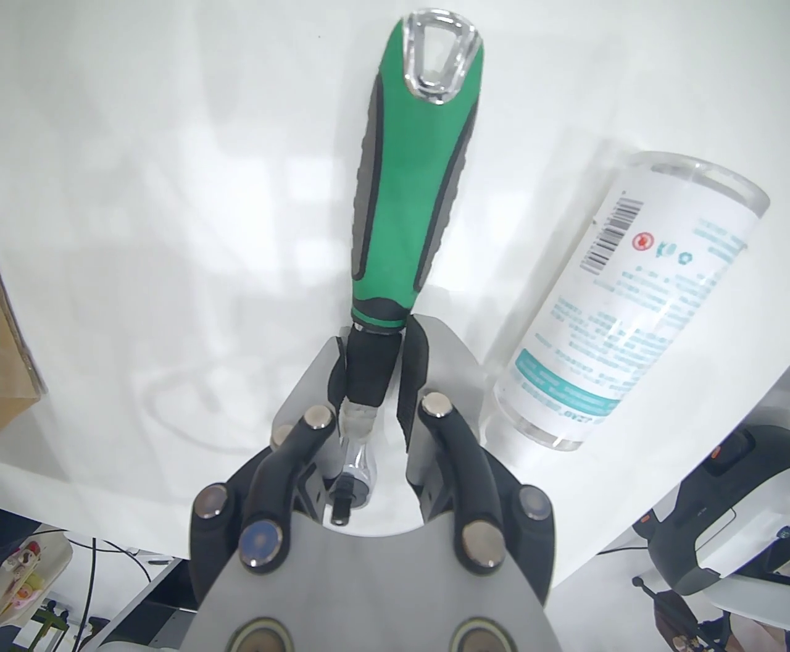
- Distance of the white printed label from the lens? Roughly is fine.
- around 75 mm
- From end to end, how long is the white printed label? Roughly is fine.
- around 85 mm
